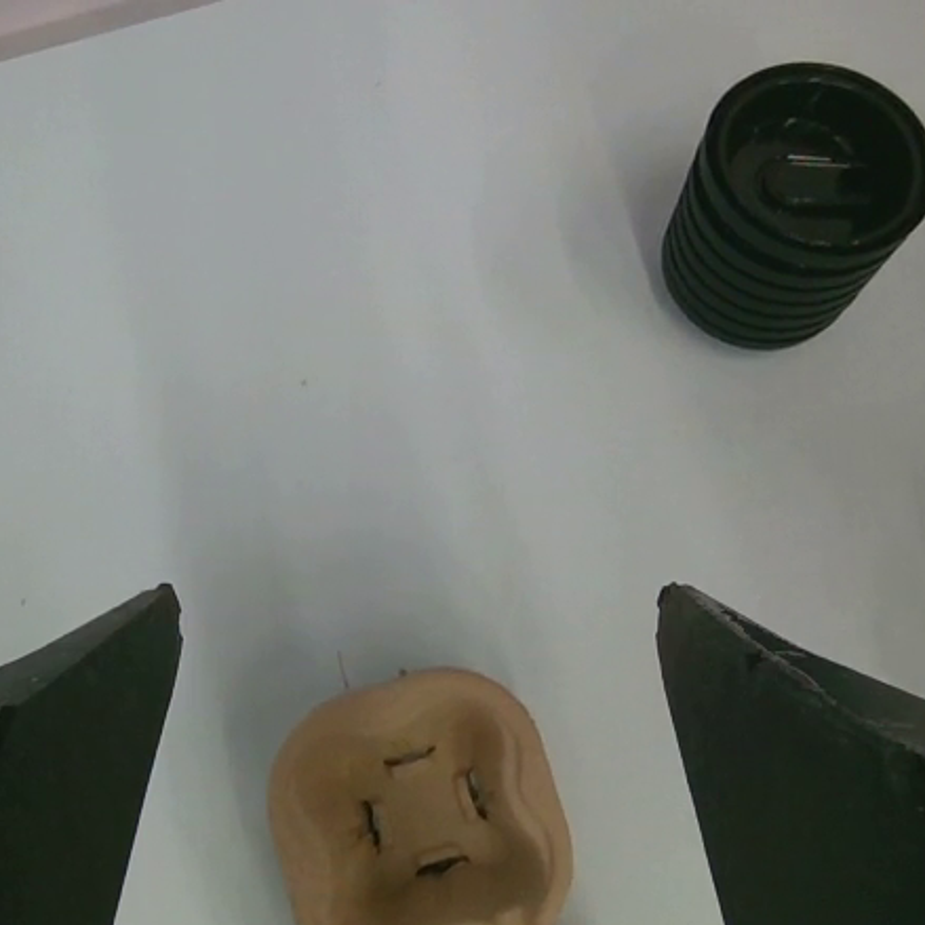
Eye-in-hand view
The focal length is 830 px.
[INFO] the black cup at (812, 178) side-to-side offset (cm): right: 16
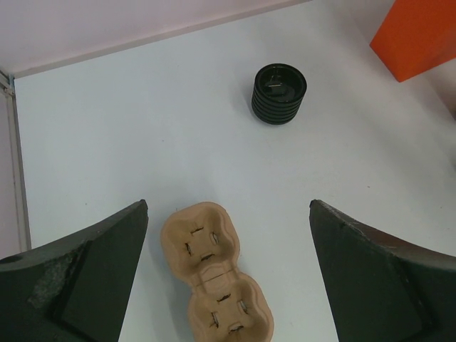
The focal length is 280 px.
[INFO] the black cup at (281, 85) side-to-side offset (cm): right: 9
